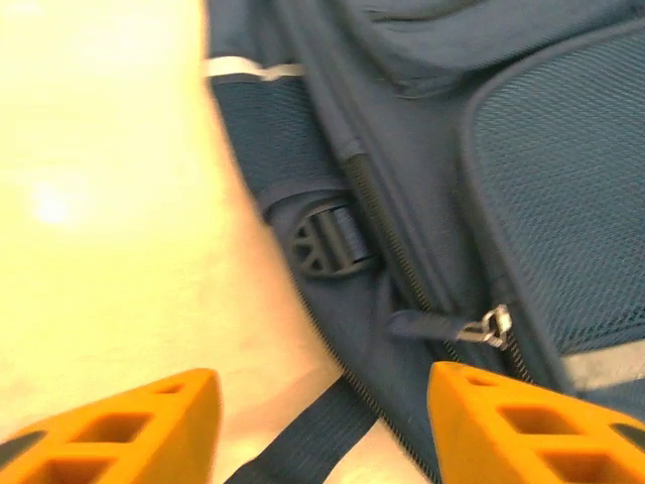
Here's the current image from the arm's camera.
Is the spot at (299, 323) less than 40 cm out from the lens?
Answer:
yes
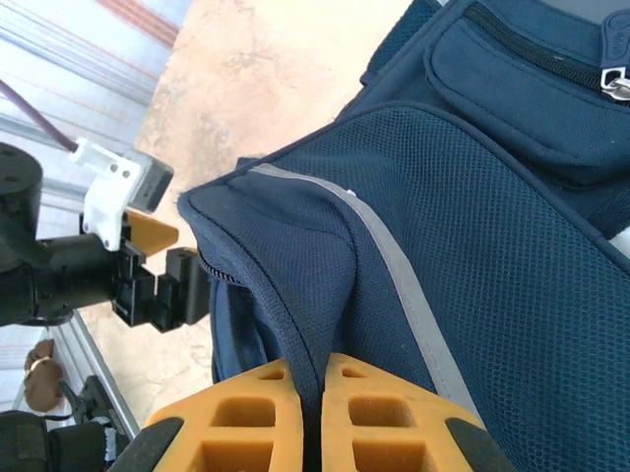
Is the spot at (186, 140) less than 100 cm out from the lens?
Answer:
yes
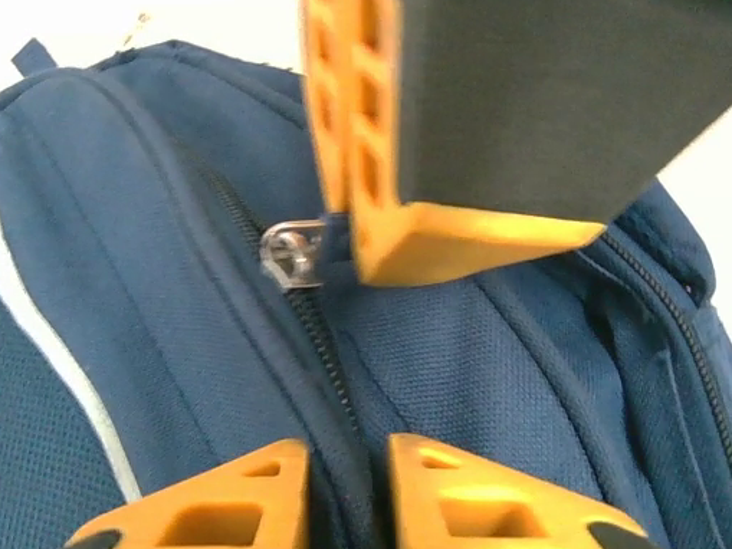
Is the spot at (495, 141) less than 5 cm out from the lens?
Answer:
no
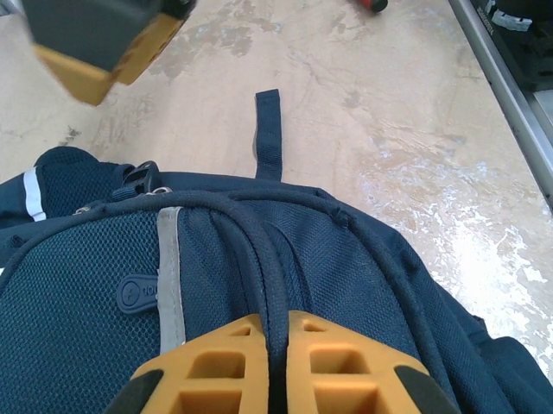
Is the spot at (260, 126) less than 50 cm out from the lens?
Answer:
yes
